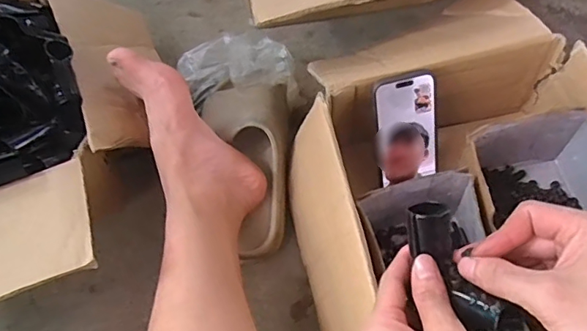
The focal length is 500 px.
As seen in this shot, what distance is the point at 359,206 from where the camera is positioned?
50.3cm

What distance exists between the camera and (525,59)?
0.575 metres

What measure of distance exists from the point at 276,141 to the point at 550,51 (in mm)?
329

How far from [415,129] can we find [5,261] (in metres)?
0.431

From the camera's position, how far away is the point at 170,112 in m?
0.531

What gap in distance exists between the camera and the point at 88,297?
57.9cm

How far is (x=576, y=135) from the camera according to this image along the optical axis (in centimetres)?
56.9

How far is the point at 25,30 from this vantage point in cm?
54.9

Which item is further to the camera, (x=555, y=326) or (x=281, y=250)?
(x=281, y=250)

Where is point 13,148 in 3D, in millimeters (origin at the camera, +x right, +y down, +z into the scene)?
(-281, -17, 507)

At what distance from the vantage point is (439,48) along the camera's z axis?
57.2cm

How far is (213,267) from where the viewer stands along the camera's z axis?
47.4 cm

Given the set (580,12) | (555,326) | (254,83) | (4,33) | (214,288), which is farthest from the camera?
(580,12)

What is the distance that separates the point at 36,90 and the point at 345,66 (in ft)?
1.123

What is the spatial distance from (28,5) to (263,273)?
432 millimetres

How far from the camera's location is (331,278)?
19.95 inches

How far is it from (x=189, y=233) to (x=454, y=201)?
0.289 metres

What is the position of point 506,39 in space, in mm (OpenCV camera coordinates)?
(237, -140, 563)

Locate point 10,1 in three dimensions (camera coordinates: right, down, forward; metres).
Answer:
(-0.340, -0.197, 0.605)

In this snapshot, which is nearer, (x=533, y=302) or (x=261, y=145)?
(x=533, y=302)

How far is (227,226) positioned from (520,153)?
1.193ft

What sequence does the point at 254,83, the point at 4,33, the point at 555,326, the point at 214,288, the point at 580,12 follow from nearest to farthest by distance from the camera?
the point at 555,326 < the point at 214,288 < the point at 4,33 < the point at 254,83 < the point at 580,12

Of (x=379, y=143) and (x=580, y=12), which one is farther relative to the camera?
(x=580, y=12)
